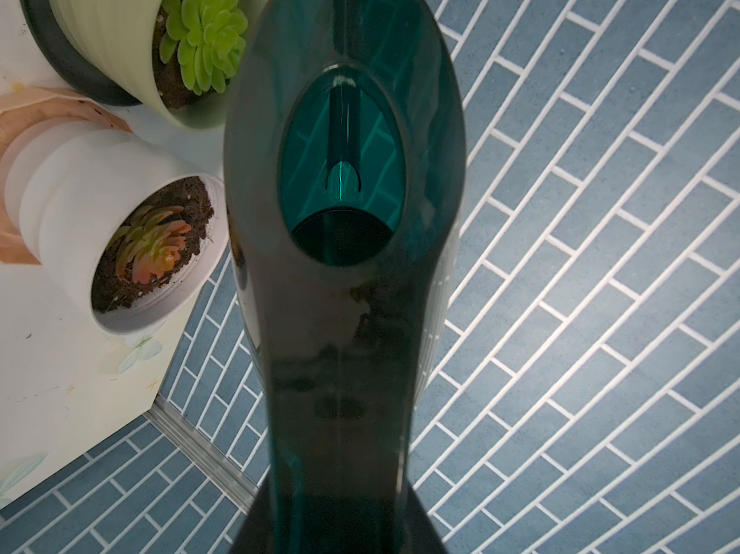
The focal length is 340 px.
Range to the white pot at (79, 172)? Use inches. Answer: 8.3
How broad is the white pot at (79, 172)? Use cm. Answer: 10.4
